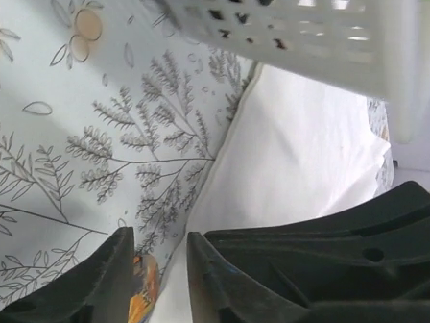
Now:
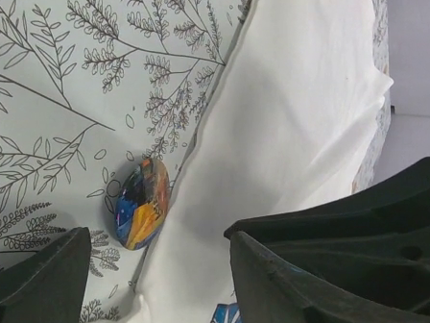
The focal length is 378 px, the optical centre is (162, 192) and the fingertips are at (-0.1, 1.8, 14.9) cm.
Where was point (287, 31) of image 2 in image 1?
[276, 118]
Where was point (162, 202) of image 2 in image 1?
[151, 290]
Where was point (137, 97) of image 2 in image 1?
[129, 202]
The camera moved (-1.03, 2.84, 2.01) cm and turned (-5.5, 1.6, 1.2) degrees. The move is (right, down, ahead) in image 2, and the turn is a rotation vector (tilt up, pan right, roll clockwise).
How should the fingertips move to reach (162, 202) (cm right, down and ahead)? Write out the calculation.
Match in image 1: (151, 290)
Lens distortion: small
With the camera's turn undone = (151, 290) rotated by (5.5, -1.6, -1.2) degrees = (142, 253)
Shift in y = 253 - 202 = 51 px
Pixels from centre = 253 - 192 = 61 px
Depth = (focal length * move down - pixels from centre * move ahead) / shift = (378 * 2.84 - 61 * 2.01) / 51 = (1073.52 - 122.61) / 51 = 950.91 / 51 = 18.6 cm
Right of the camera = (x - centre x) * depth / focal length = (162 - 162) * 18.6 / 378 = 0.0 cm
Down from the camera = (y - centre y) * depth / focal length = (202 - 192) * 18.6 / 378 = 0.5 cm
Offset = (right, down, depth) - fingertips = (0.0, 0.5, 18.6) - (-0.1, 1.8, 14.9) = (0.1, -1.3, 3.7) cm
Between the fingers? no
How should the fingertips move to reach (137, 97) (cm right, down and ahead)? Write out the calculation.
Match in image 1: (129, 202)
Lens distortion: small
With the camera's turn undone = (129, 202) rotated by (5.5, -1.6, -1.2) degrees = (118, 166)
Shift in y = 166 - 97 = 69 px
Pixels from centre = 166 - 192 = -26 px
Depth = (focal length * move down - pixels from centre * move ahead) / shift = (378 * 2.84 - (-26) * 2.01) / 69 = (1073.52 - (-52.26)) / 69 = 1125.78 / 69 = 16.3 cm
Right of the camera = (x - centre x) * depth / focal length = (137 - 162) * 16.3 / 378 = -1.1 cm
Down from the camera = (y - centre y) * depth / focal length = (97 - 192) * 16.3 / 378 = -4.1 cm
Offset = (right, down, depth) - fingertips = (-1.1, -4.1, 16.3) - (-0.1, 1.8, 14.9) = (-1.0, -5.9, 1.4) cm
Between the fingers? no
